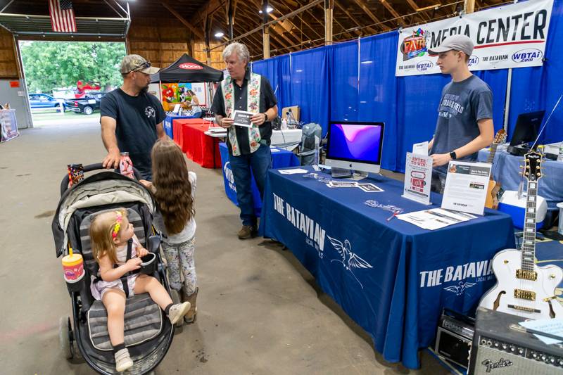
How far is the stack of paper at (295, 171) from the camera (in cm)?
310.9
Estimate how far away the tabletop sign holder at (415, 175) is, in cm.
210.4
